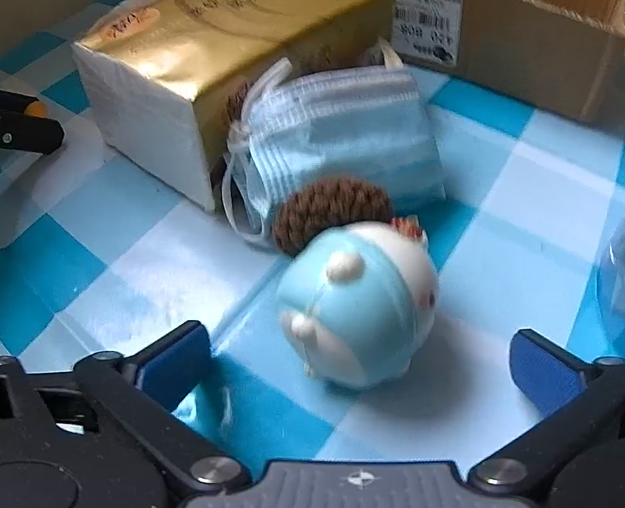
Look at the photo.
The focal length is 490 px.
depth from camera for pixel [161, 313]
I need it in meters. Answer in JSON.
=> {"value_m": 0.174}
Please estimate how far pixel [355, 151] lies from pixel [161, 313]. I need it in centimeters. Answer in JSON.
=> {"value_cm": 9.3}
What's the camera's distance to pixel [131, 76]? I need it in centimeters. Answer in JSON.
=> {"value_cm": 17.4}
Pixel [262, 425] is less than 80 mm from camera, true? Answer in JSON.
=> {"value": false}
